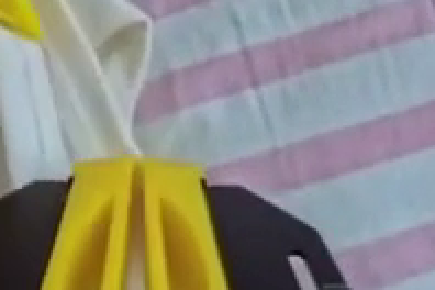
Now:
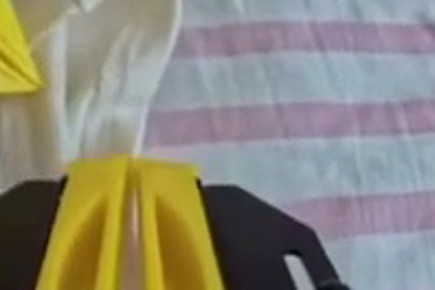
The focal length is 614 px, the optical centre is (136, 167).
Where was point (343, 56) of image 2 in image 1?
out of view
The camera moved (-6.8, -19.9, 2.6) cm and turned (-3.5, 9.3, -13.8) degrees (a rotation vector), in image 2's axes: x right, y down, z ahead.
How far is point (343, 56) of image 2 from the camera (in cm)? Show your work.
In image 1: out of view, so can't triangulate
Depth: about 28.0 cm
